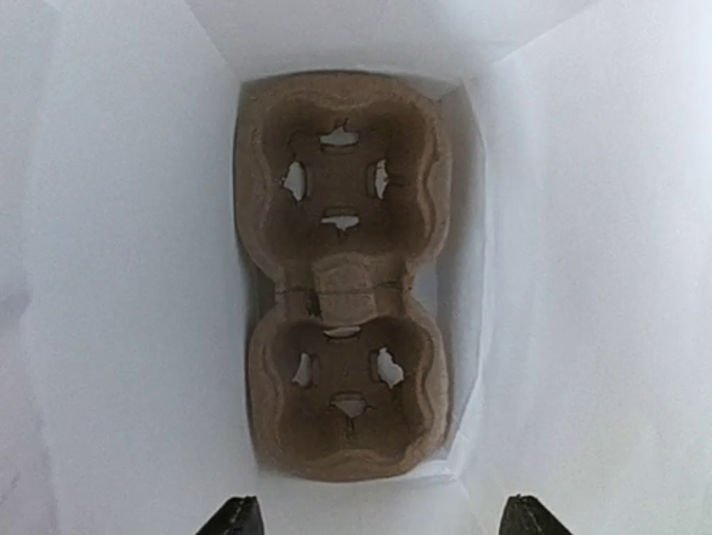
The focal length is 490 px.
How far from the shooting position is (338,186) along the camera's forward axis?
0.906 feet

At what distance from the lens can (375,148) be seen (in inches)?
10.77

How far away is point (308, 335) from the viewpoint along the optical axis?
0.934ft

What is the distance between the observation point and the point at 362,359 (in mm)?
294

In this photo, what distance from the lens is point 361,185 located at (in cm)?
27.7

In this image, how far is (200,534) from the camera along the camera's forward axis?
0.248 feet

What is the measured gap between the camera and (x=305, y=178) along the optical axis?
0.899 ft

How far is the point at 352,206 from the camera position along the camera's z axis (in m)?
0.279

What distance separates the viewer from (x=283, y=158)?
0.262m
